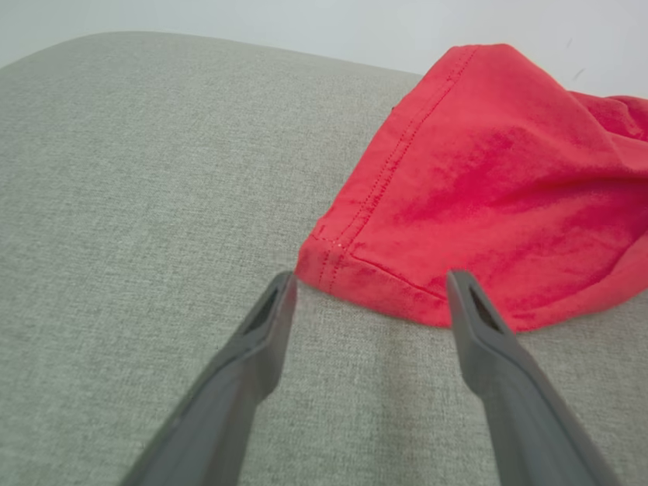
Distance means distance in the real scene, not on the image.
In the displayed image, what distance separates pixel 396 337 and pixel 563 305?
0.249ft

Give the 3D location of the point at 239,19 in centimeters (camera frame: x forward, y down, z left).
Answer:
(52.3, -29.5, 11.0)

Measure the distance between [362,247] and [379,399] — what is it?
0.198 feet

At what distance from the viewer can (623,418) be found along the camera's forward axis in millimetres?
125

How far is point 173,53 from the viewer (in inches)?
13.32

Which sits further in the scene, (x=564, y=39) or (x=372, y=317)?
(x=564, y=39)

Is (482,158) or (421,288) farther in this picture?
(482,158)

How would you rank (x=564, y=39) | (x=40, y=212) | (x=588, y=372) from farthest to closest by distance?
(x=564, y=39)
(x=40, y=212)
(x=588, y=372)

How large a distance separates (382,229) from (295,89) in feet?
0.56

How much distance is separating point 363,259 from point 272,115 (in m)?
0.15

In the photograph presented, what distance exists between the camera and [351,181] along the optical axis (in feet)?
0.59

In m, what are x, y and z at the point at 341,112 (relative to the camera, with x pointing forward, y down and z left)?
(0.265, -0.089, -0.013)

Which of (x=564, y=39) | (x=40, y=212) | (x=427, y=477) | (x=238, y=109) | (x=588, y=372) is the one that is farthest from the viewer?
(x=564, y=39)

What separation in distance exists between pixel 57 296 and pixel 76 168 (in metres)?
0.08

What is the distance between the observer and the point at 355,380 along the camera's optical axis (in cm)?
13.3

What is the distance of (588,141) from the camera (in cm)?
18.3

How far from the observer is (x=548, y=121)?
188mm

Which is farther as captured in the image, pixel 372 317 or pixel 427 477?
pixel 372 317

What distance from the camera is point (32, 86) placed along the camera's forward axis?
27.9 centimetres

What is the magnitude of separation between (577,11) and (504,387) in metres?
0.58

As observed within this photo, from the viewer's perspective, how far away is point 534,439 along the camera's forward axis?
5.7 centimetres

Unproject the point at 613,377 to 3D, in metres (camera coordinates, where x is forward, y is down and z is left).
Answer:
(0.135, 0.055, -0.118)

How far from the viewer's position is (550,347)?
144mm
